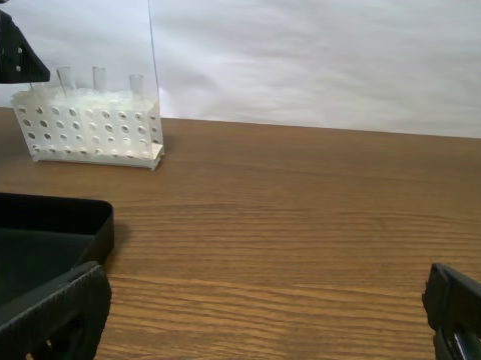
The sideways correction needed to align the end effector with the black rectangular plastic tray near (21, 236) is 26 cm to the left.
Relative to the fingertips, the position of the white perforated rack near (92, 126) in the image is higher.
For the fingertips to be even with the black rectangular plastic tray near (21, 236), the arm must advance 16 cm.
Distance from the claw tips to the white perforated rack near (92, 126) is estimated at 42 cm.
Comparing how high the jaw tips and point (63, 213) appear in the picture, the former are lower.
